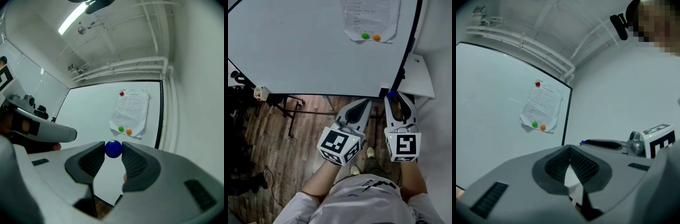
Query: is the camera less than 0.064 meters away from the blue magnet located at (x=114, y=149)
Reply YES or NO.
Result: NO
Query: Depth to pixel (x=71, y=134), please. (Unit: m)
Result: It's 0.10 meters away.
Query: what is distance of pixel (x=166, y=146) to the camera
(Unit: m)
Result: Around 0.82 meters.
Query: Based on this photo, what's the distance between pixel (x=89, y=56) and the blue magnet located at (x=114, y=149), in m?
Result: My estimate is 3.15 meters.
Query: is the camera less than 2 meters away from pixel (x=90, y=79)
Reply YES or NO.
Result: NO
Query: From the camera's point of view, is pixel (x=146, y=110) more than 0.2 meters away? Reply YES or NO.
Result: YES
